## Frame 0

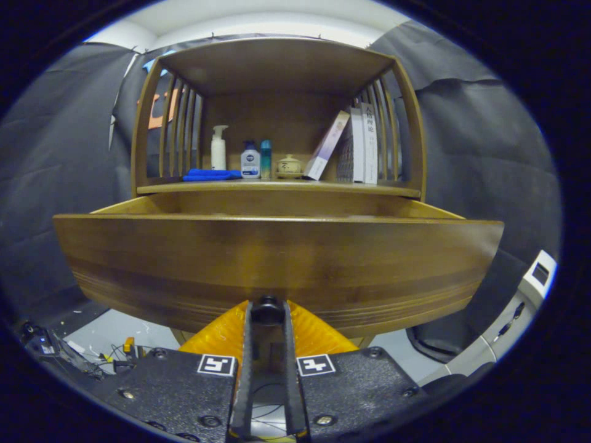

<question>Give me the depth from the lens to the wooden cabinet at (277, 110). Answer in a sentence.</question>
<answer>From the viewpoint of this photo, the wooden cabinet at (277, 110) is 58.0cm away.</answer>
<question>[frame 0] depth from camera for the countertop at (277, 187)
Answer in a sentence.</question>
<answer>Measured from the camera, the countertop at (277, 187) is 30.9cm away.</answer>
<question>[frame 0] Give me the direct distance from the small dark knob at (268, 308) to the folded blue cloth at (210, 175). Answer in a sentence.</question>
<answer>The distance from the small dark knob at (268, 308) to the folded blue cloth at (210, 175) is 46.7cm.</answer>
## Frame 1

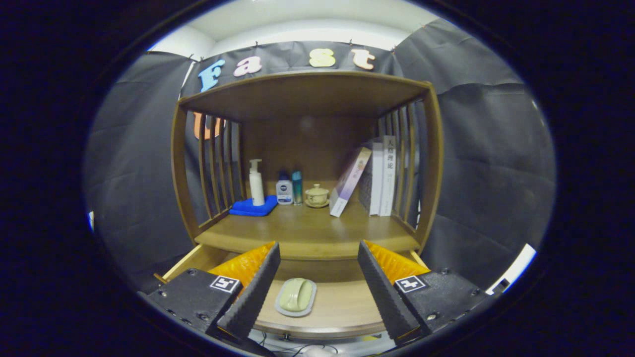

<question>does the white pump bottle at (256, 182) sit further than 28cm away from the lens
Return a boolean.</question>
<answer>true</answer>
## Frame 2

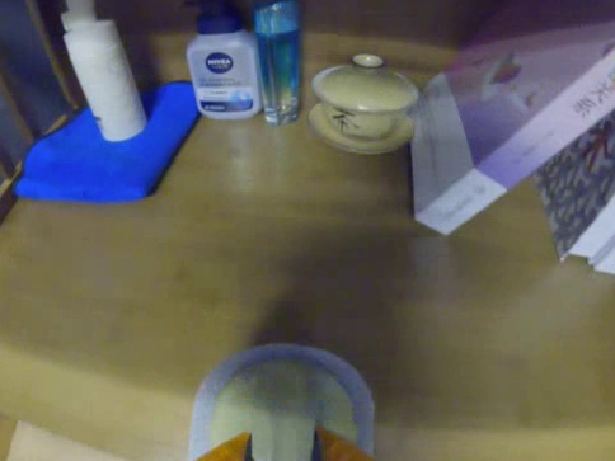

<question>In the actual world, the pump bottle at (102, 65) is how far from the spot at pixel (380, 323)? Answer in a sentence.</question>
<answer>The distance from the pump bottle at (102, 65) to the spot at pixel (380, 323) is 30.3cm.</answer>
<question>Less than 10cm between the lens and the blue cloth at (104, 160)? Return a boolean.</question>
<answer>false</answer>
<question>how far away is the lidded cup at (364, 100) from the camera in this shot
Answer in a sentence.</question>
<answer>From the lens, the lidded cup at (364, 100) is about 28.3cm away.</answer>
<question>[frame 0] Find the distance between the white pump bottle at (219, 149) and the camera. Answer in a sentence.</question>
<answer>The camera sees the white pump bottle at (219, 149) at a depth of 53.1cm.</answer>
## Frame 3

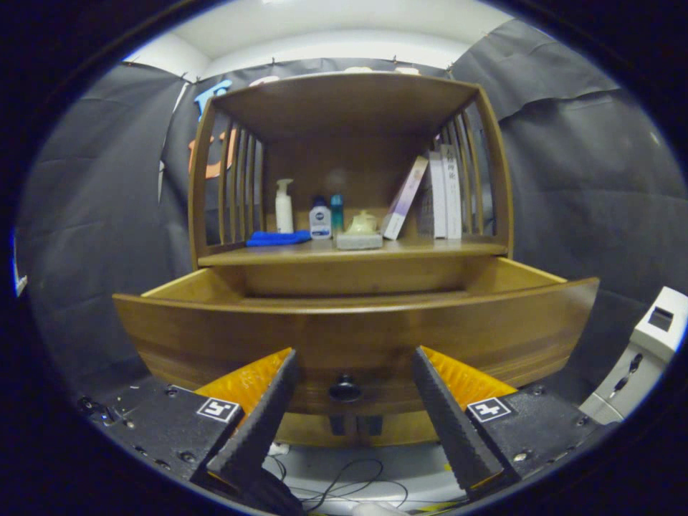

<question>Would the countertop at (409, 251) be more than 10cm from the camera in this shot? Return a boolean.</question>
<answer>true</answer>
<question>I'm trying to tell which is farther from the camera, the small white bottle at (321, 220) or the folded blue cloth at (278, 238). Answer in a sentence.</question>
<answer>Of the pair the small white bottle at (321, 220) and the folded blue cloth at (278, 238), the one farther out is the small white bottle.</answer>
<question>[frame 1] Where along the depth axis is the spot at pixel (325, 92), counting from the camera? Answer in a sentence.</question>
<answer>The scene depth at the spot at pixel (325, 92) is 31.5cm.</answer>
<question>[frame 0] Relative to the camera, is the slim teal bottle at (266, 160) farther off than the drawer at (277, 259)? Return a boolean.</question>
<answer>true</answer>
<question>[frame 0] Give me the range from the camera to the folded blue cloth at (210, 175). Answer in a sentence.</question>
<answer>The distance between the lens and the folded blue cloth at (210, 175) is 48.6cm.</answer>
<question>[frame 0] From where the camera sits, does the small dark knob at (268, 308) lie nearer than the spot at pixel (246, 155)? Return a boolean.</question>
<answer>true</answer>
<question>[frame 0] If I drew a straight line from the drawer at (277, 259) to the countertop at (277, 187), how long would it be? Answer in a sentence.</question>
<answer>The segment joining the drawer at (277, 259) and the countertop at (277, 187) has a length of 19.5cm.</answer>
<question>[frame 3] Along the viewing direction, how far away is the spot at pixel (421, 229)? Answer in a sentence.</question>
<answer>From the lens, the spot at pixel (421, 229) is about 62.1cm away.</answer>
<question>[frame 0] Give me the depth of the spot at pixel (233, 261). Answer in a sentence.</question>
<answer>The range from the camera to the spot at pixel (233, 261) is 13.6cm.</answer>
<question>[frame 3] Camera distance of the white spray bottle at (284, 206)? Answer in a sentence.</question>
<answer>The distance from the camera to the white spray bottle at (284, 206) is 60.3cm.</answer>
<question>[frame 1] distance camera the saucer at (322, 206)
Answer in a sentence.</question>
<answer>The camera is separated from the saucer at (322, 206) by 54.7cm.</answer>
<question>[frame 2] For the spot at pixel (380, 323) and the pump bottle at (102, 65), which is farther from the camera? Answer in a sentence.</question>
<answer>Of the spot at pixel (380, 323) and the pump bottle at (102, 65), the one sitting further away is the pump bottle at (102, 65).</answer>
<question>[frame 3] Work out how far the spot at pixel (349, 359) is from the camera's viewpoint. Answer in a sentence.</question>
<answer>The distance between the lens and the spot at pixel (349, 359) is 15.6cm.</answer>
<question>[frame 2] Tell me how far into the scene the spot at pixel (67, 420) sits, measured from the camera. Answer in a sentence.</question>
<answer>The range from the camera to the spot at pixel (67, 420) is 18.2cm.</answer>
